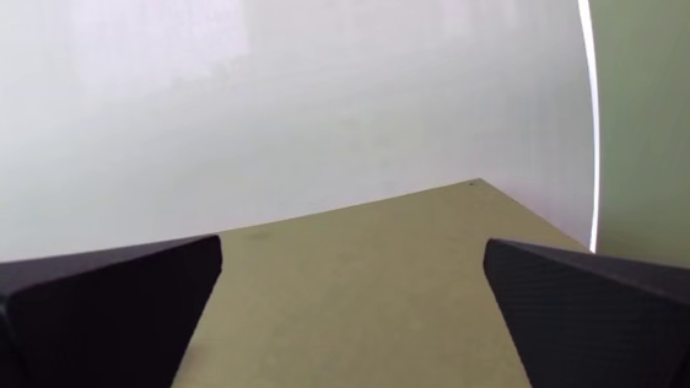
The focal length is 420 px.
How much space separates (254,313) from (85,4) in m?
0.48

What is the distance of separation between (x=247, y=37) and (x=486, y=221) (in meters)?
0.38

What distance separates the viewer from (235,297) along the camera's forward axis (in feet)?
1.29

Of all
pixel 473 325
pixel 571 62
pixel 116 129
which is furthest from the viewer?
pixel 571 62

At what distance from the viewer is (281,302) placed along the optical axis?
376 mm

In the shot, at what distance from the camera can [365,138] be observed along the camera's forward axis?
589 millimetres

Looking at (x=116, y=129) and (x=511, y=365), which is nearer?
(x=511, y=365)

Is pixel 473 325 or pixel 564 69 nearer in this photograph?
pixel 473 325

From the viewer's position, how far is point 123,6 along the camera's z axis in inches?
19.14

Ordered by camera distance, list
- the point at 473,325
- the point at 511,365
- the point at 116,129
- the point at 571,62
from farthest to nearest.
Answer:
the point at 571,62
the point at 116,129
the point at 473,325
the point at 511,365

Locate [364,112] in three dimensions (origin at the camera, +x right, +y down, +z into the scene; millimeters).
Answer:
(26, -113, 579)

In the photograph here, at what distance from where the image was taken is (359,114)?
57.9 centimetres

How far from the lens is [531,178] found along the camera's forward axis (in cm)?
65.6

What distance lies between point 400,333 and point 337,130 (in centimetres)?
33.9

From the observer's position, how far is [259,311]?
366mm

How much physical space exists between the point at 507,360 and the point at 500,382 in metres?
0.02

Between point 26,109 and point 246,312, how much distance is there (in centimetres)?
47.6

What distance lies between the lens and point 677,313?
41mm

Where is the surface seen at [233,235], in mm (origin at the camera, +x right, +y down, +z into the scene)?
(-147, 56, 546)

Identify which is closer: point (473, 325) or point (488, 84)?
point (473, 325)

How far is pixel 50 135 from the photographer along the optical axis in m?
0.52

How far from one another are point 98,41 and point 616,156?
870mm

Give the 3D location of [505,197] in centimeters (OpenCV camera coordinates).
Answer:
(20.1, 0.7, 50.6)
